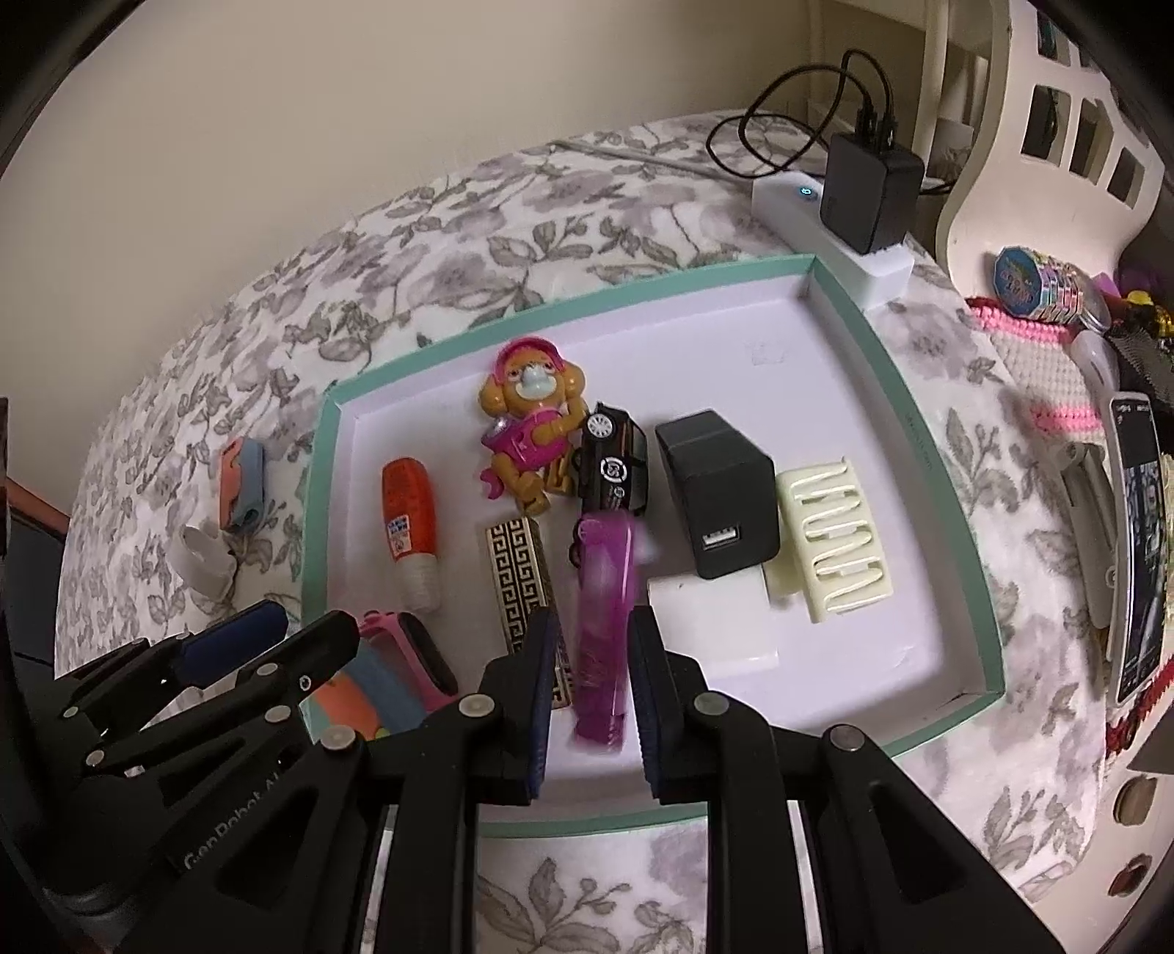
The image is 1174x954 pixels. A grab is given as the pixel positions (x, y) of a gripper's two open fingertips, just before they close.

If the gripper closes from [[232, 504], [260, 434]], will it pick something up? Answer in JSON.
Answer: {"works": false, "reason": "finger_hits_object"}

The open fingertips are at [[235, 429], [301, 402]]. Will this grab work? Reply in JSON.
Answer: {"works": false, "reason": "misses"}

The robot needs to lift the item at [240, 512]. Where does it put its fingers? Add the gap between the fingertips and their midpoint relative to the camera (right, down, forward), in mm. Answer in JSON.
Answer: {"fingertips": [[216, 504], [281, 485]], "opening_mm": 87, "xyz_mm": [-241, -6, 254]}

